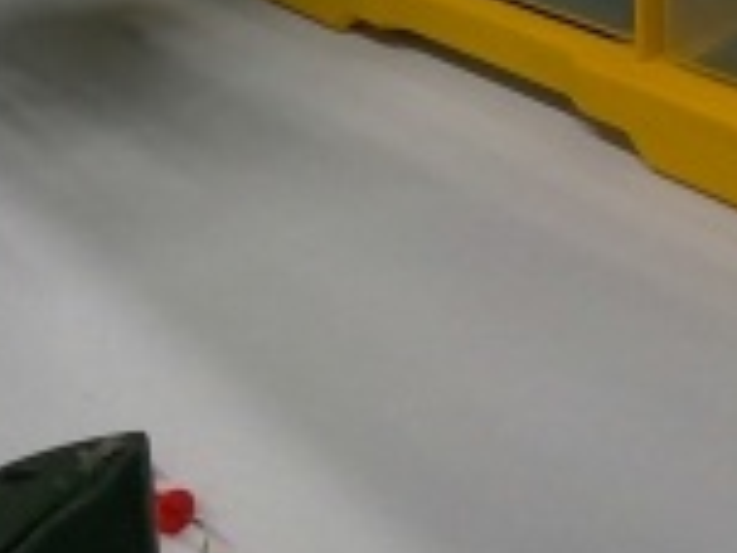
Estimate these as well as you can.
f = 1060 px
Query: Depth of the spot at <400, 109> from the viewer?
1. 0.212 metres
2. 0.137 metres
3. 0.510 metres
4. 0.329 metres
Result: 4
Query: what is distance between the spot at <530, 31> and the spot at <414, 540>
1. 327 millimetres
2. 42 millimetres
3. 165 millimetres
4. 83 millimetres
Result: 3
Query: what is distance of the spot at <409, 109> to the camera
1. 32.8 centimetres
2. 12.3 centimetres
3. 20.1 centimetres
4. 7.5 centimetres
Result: 1
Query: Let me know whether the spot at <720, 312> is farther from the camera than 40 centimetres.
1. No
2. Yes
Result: 1
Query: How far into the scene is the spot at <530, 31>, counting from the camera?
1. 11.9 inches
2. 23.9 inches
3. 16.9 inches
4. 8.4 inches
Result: 1
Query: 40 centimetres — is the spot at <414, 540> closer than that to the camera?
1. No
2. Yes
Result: 2
